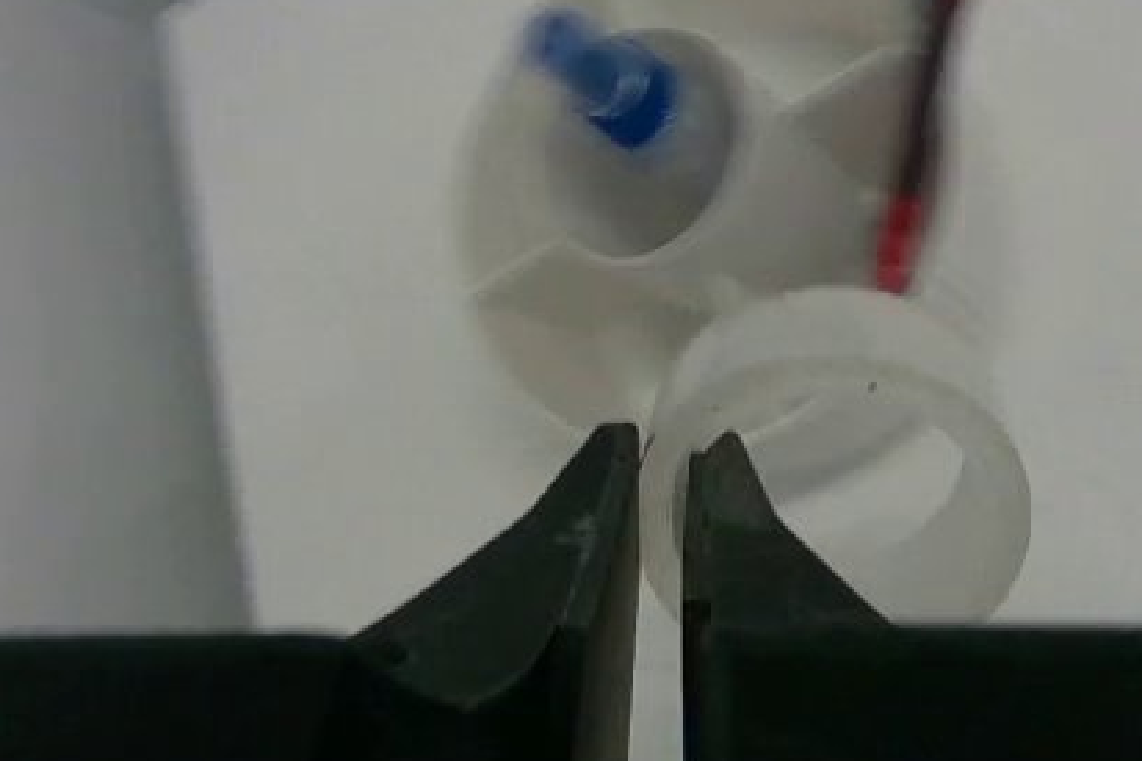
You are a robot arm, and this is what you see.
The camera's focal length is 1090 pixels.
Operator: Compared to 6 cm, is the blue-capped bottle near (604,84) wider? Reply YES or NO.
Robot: NO.
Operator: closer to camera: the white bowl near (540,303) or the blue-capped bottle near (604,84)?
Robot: The blue-capped bottle.
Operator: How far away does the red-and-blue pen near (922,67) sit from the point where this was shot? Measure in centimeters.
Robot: 25.7 cm.
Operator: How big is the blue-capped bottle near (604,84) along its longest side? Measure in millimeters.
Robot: 54 mm.
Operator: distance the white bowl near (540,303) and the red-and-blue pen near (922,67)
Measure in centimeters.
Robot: 12.2 cm.
